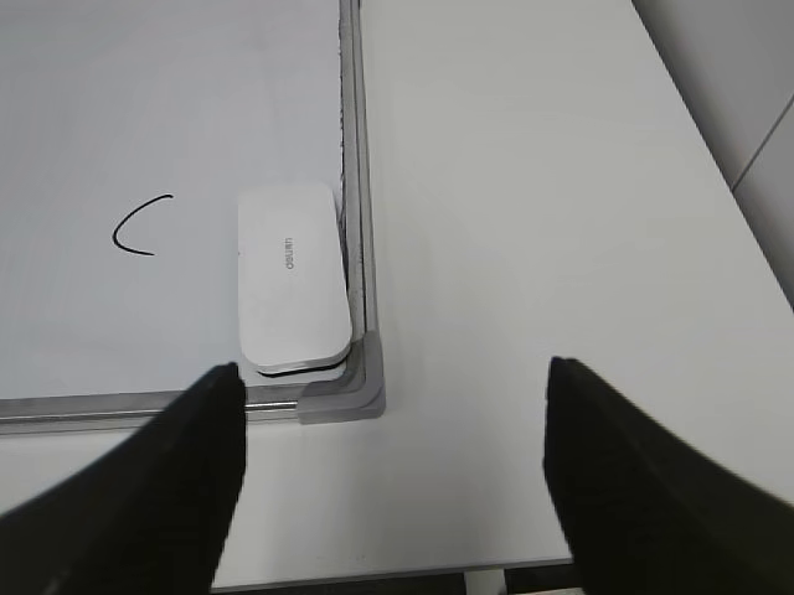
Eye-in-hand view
Question: Should you shift left or right to be lined up with the eraser at 292,279?
Answer: Left.

Question: Looking down the gripper's axis, how far ahead of the tips is the eraser at 292,279?
Answer: 22.5 cm.

